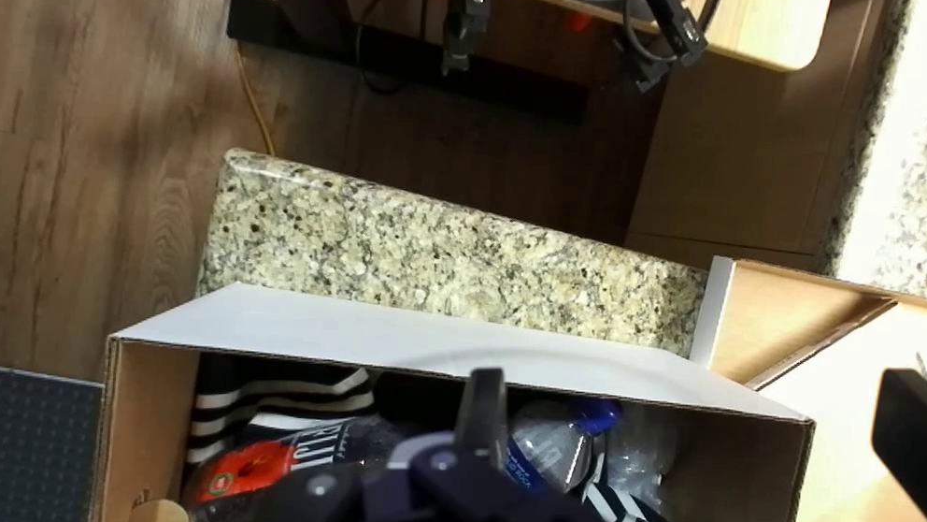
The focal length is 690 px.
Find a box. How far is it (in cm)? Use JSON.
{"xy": [734, 481], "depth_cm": 48.5}
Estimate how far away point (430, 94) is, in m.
1.426
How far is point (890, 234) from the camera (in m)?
0.710
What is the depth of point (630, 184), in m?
1.560
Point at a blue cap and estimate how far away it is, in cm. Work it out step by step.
Pixel: (593, 420)
Endpoints: (575, 416), (620, 416)
Size in pixels = 620 - 575 = 45 px
Actual size ≈ 3.1 cm
Distance from the camera = focal length × actual size / size in pixels = 690 × 3.1 / 45 = 47.5 cm
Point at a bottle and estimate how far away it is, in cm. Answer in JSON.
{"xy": [556, 427], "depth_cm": 46.6}
